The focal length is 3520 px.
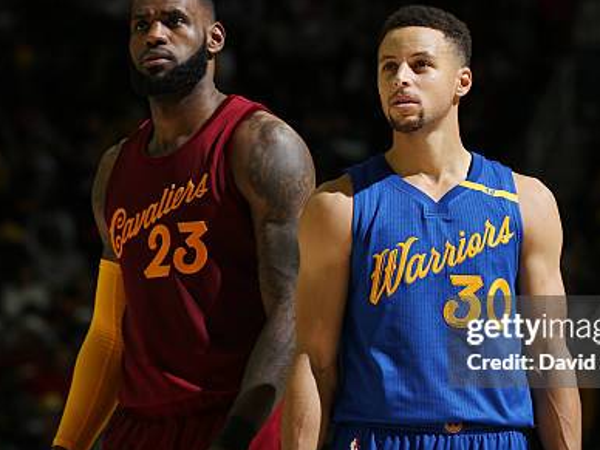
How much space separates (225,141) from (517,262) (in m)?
1.03

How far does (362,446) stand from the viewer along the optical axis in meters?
10.00

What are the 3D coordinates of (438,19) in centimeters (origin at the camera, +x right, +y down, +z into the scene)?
(40, -60, 1025)

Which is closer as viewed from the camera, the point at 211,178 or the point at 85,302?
the point at 211,178

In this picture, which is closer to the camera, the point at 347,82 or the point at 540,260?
the point at 540,260

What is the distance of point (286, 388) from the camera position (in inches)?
393

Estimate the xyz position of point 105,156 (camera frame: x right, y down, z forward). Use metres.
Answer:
(-0.64, -0.22, 11.58)

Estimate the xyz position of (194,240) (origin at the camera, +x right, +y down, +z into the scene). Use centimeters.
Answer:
(-32, 5, 1057)

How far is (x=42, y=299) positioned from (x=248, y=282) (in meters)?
15.1

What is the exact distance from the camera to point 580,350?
11515mm

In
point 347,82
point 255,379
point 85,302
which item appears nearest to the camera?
point 255,379

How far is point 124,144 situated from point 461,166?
144 centimetres

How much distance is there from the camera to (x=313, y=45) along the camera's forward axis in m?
32.8

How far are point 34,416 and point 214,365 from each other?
37.8ft

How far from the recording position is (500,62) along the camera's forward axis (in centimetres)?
3120

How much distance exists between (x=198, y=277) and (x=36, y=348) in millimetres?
12678

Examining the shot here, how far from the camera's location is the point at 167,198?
10.7 metres

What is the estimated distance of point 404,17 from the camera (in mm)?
10287

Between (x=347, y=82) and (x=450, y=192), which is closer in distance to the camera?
(x=450, y=192)

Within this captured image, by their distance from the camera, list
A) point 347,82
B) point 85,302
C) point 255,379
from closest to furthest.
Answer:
1. point 255,379
2. point 85,302
3. point 347,82

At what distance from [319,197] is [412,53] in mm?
494

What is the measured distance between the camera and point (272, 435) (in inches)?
410

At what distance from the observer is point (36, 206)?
28.1m
